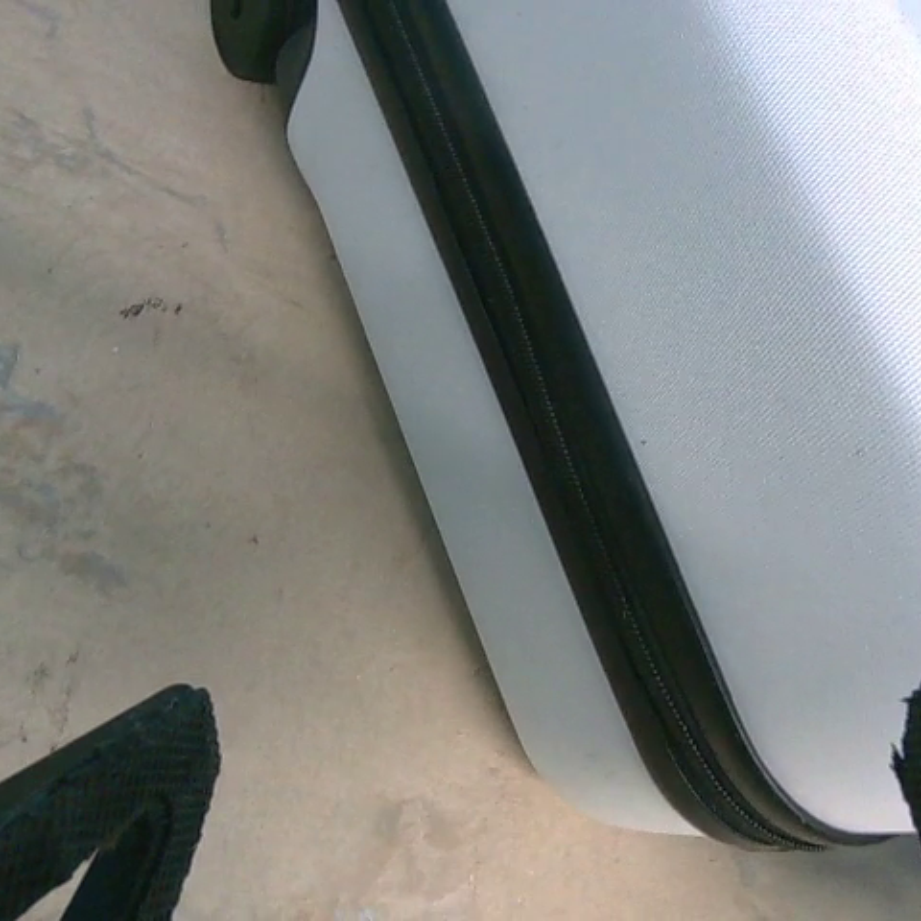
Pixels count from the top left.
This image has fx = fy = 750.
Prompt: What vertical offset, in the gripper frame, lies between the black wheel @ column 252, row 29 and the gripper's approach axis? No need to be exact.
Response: up by 94 mm

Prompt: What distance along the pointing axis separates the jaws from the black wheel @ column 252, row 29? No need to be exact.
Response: 301 mm

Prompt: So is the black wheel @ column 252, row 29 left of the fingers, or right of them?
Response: left

